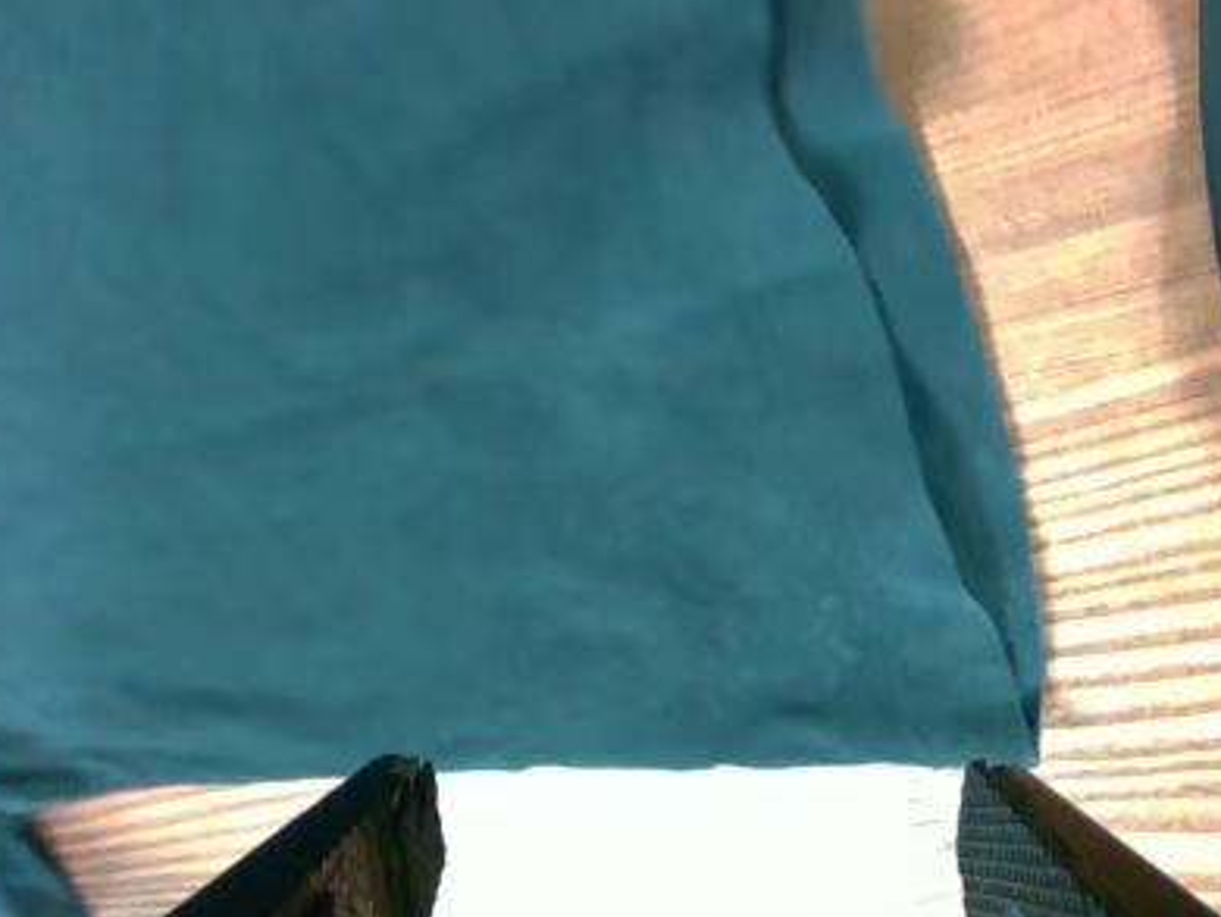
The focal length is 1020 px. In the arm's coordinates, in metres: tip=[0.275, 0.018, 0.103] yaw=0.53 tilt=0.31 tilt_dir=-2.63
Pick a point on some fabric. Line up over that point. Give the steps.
Fabric: at (349, 380)
Going straight down, the gripper lands at: (885, 379)
Offset right in the picture ≈ -0.126 m
Offset up in the picture ≈ -0.017 m
Picture right, in the arm's axes = (cos(yaw), sin(yaw)) = (cos(0.53), sin(0.53)) = (0.863, 0.506)
Picture up, in the arm's axes = (-sin(yaw), cos(yaw)) = (-0.506, 0.863)
Move = offset right × picture right + offset up × picture up = -0.126 × (0.863, 0.506) + (-0.017) × (-0.506, 0.863) = (-0.100, -0.078) m
Target = tip + move = (0.275, 0.018) + (-0.100, -0.078) = (0.175, -0.060) m
Length of the move = √((-0.100)² + (-0.078)²) = 0.127 m
Already lined up (within 0.02 m)? 0.127 ≥ 0.02, so no
